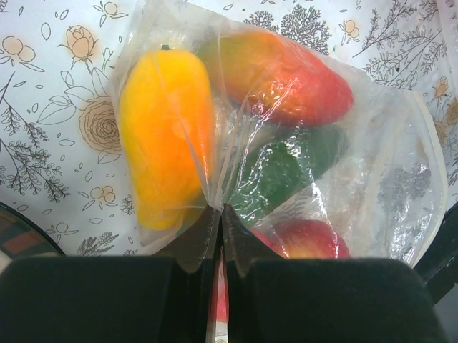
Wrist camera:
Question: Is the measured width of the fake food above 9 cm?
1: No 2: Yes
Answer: 1

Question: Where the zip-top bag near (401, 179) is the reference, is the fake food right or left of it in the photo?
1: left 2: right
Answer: 1

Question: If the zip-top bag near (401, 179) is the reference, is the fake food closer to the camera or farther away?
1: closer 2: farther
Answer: 1

